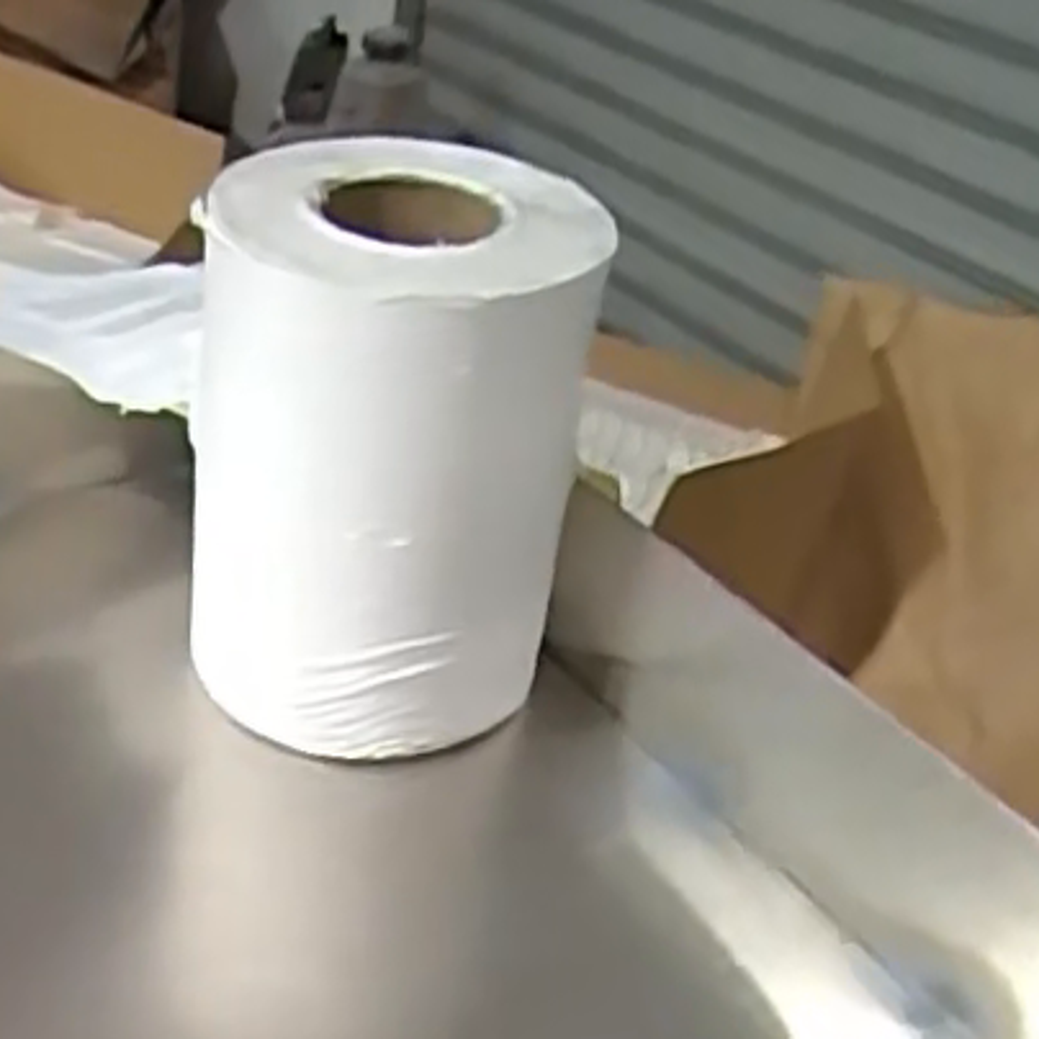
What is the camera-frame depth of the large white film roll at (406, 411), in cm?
68.0
